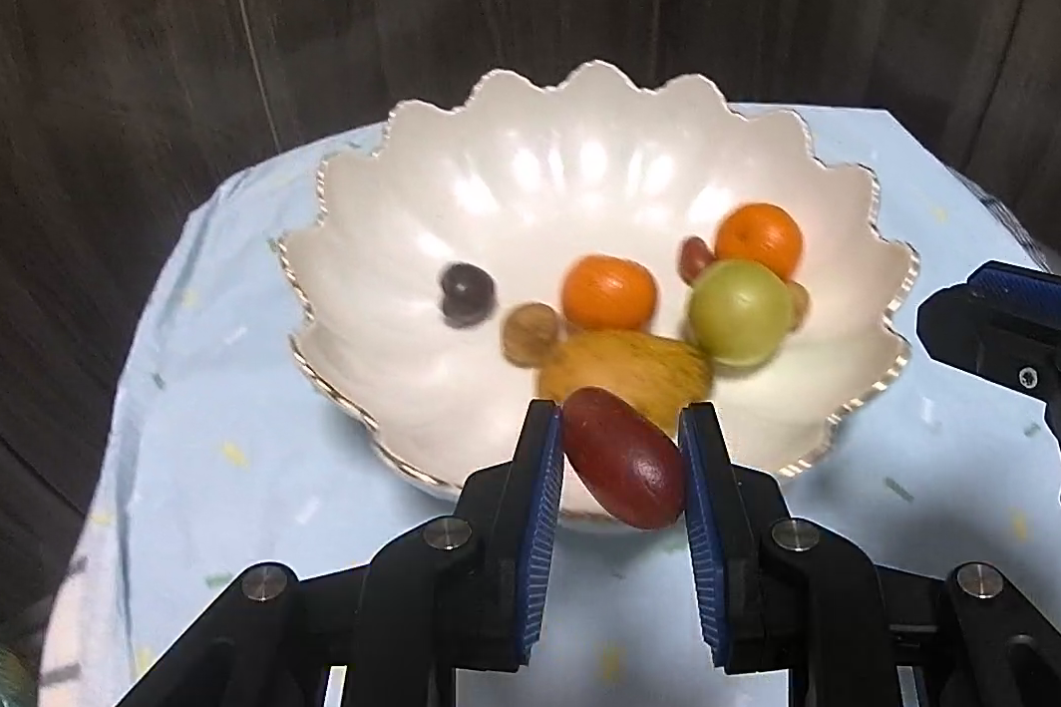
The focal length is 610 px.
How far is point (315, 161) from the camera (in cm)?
39.6
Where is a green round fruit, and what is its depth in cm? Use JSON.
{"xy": [740, 309], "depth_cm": 25.7}
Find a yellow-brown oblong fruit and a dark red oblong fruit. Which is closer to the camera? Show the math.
Yellow-brown oblong fruit: pixel (627, 371), depth ≈ 23.7 cm
Dark red oblong fruit: pixel (627, 461), depth ≈ 10.8 cm
Comparison: 10.8 < 23.7
Closer: dark red oblong fruit
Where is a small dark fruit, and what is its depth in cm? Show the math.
Position in the image: (467, 291)
Edge pixels: (466, 263), (469, 328)
Size in the image = √((469 - 466)² + (328 - 263)²) = 65 px
Real size ≈ 3.1 cm
Depth = focal length × real size / size in the image = 610 × 3.1 / 65 = 29.1 cm
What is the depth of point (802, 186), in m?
0.33
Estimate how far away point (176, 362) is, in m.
0.26
